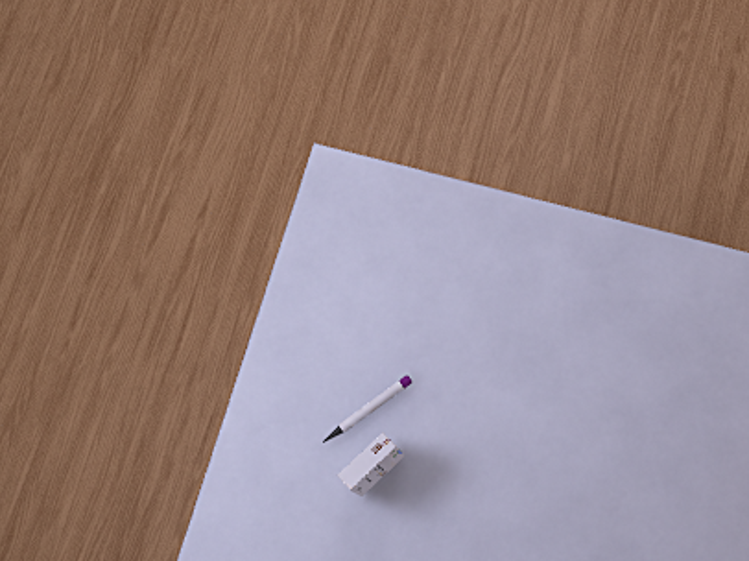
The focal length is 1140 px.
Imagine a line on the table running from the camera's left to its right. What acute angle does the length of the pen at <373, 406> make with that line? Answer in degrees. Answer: ~35°.
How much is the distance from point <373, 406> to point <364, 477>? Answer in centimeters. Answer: ~10 cm.
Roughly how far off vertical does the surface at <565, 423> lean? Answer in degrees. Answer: ~90°.
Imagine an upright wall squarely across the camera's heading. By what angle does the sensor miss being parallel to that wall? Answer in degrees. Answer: ~75°.
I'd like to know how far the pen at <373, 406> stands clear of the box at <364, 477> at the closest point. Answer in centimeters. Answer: ~3 cm.
